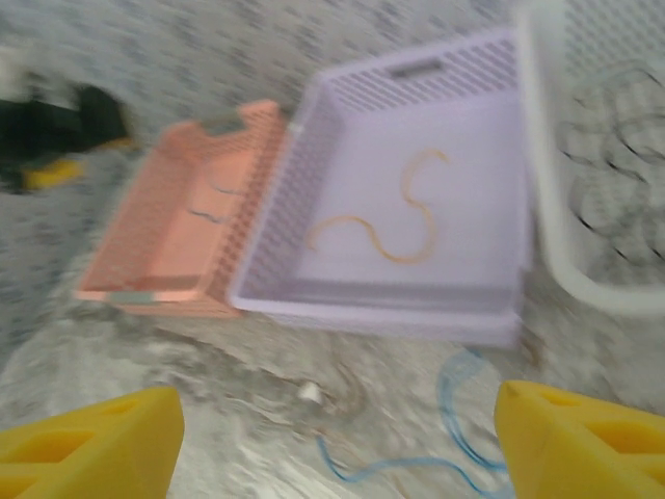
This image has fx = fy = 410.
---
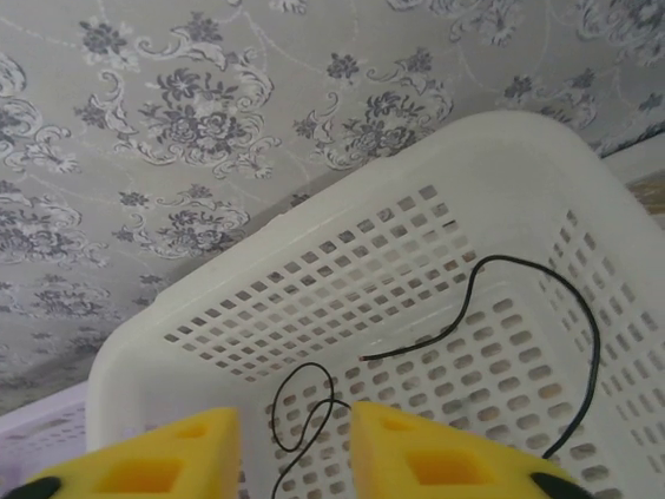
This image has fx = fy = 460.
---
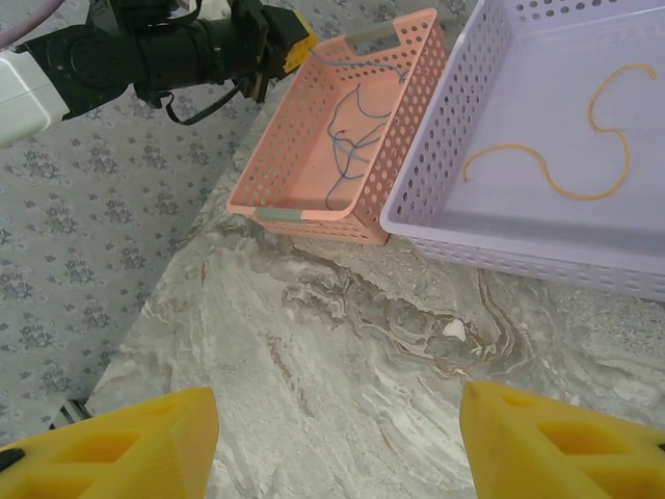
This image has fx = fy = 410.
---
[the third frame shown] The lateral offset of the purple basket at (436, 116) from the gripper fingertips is 4 inches to the right.
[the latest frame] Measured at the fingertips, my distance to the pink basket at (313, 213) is 13 inches.
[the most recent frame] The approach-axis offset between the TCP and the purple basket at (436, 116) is 14 inches.
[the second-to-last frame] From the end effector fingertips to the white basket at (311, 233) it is 5 inches.
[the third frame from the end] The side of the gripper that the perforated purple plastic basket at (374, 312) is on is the right.
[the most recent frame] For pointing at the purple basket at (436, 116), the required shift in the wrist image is up.
